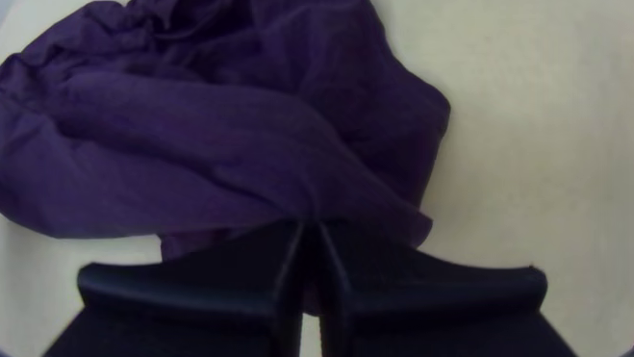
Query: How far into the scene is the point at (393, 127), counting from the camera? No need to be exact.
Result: Approx. 18 cm
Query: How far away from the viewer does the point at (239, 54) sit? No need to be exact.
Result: Approx. 21 cm
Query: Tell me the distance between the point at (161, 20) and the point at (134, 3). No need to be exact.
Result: Approx. 6 cm
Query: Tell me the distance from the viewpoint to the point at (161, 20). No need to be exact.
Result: Approx. 21 cm
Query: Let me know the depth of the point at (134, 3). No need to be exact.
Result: Approx. 23 cm
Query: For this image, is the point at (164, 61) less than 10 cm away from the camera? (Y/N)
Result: N
